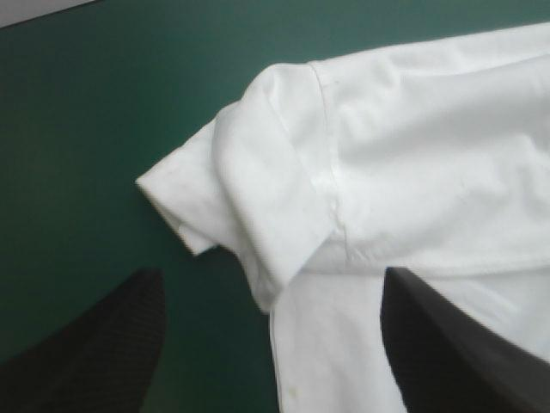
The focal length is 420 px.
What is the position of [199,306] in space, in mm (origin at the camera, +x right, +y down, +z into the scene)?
(-40, 68, 240)

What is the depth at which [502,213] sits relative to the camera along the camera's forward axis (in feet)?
0.799

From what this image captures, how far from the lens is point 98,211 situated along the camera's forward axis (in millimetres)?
254

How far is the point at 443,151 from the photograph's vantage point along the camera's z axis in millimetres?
254

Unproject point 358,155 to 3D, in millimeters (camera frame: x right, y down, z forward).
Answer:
(52, -18, 252)

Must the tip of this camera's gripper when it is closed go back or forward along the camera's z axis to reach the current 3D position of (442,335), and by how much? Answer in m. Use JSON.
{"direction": "back", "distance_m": 0.037}

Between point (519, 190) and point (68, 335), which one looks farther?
point (519, 190)

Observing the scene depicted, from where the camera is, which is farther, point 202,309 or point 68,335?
point 202,309

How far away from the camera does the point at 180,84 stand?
27.1 cm

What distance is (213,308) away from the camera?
0.786 ft

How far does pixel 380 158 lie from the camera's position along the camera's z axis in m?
0.253

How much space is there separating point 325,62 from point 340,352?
172 mm

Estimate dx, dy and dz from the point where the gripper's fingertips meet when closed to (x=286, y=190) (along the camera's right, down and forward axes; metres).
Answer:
(0.007, -0.029, 0.110)

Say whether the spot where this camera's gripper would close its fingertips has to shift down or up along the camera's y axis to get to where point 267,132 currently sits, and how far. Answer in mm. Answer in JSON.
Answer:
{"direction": "up", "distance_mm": 61}

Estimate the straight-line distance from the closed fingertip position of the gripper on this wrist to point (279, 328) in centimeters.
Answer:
12.4

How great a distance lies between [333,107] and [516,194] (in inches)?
4.56

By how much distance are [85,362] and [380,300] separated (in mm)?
189

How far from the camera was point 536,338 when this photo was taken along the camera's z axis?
22.7 cm

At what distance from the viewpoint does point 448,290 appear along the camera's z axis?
9.25 inches

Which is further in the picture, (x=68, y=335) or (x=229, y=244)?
(x=229, y=244)

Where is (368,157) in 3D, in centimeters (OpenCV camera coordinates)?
(5.7, -1.7, 25.3)

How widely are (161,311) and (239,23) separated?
0.216 m

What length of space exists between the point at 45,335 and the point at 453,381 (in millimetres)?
231

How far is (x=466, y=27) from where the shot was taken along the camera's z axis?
27.3 cm

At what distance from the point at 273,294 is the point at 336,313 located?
37 mm
